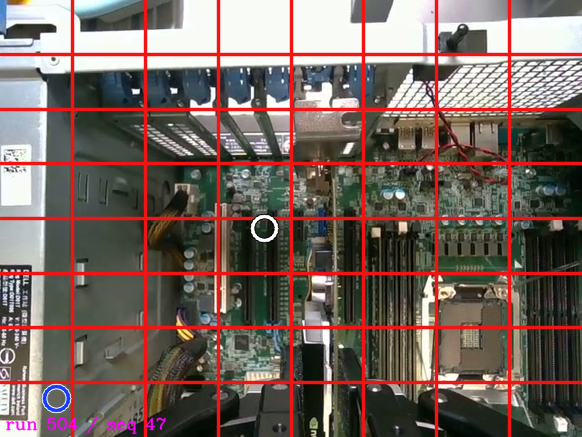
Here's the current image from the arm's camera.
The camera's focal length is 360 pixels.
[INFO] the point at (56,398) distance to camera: 157 millimetres
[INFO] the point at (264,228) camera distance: 292 millimetres
